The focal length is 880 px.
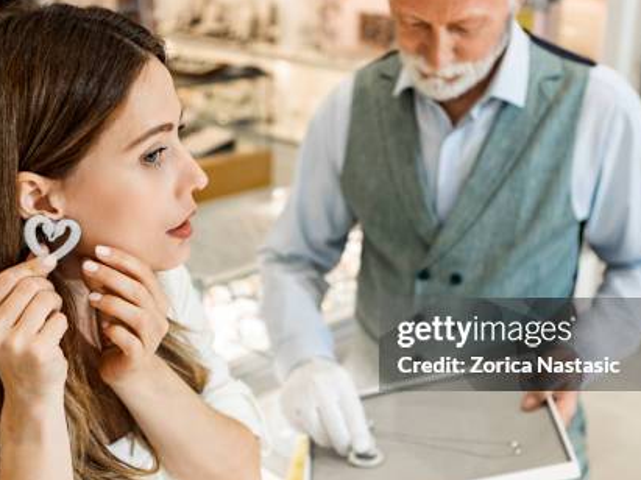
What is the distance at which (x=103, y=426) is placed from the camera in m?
1.00

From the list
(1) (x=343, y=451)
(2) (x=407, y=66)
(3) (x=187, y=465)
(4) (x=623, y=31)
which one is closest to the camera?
(3) (x=187, y=465)

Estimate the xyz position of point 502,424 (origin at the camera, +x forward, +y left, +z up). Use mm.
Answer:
(1301, -268, -272)

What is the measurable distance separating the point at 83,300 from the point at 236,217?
413 cm

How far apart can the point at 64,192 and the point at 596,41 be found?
3.75 meters

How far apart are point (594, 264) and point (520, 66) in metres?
2.50

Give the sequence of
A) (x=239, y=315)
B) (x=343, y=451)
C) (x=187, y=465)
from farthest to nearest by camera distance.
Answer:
(x=239, y=315)
(x=343, y=451)
(x=187, y=465)

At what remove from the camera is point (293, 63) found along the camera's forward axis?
229 inches

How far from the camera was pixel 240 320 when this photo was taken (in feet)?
6.85

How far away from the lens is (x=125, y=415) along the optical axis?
3.34 ft

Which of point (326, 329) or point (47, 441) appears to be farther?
point (326, 329)

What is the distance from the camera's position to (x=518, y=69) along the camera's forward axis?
1.57 m

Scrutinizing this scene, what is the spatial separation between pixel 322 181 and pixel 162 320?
0.92 metres

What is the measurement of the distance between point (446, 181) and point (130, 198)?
2.95 feet

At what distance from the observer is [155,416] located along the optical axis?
973 millimetres

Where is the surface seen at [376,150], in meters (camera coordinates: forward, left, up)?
(1.69, -0.11, 0.17)

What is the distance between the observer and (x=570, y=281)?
66.0 inches

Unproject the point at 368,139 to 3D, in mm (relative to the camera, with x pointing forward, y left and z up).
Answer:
(1703, -93, 195)

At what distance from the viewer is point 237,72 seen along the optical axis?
507cm

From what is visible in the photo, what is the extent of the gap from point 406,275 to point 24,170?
92 cm

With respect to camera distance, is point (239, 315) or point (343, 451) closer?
point (343, 451)

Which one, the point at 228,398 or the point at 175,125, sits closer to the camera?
the point at 175,125

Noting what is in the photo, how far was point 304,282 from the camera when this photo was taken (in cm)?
172
